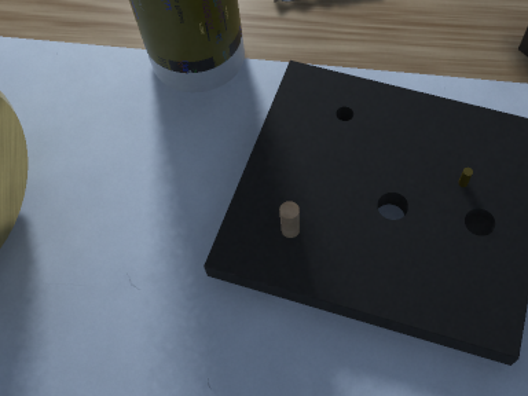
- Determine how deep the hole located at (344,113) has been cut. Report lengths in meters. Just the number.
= 0.008
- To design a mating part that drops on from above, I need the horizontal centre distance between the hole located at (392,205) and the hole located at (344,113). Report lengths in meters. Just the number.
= 0.054
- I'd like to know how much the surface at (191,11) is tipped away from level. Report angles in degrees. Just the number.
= 90
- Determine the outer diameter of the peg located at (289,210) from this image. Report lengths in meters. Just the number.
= 0.008
